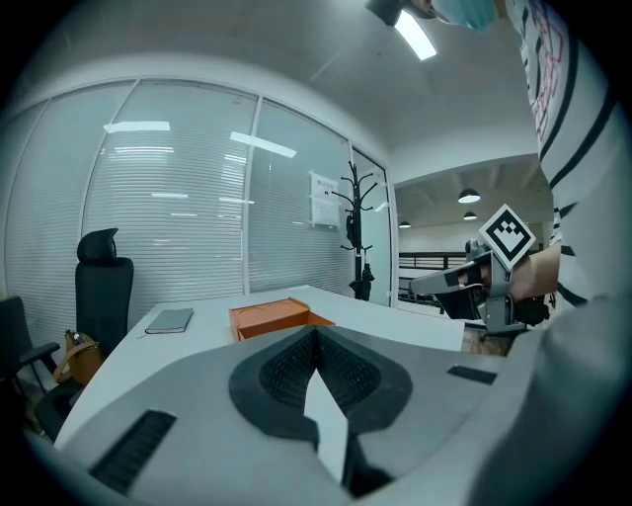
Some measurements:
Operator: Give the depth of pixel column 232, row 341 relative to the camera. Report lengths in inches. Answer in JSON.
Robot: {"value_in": 15.5}
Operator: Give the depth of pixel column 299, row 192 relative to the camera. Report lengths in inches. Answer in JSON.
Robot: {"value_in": 46.1}
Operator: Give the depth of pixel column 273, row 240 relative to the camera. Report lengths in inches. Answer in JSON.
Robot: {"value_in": 41.1}
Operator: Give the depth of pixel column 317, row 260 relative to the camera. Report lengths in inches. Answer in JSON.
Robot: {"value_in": 50.5}
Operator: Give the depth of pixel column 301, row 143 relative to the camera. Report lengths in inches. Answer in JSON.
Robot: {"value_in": 46.3}
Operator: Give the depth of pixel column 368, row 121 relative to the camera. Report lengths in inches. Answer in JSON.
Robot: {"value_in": 76.7}
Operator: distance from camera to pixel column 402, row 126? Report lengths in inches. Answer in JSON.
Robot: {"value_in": 83.4}
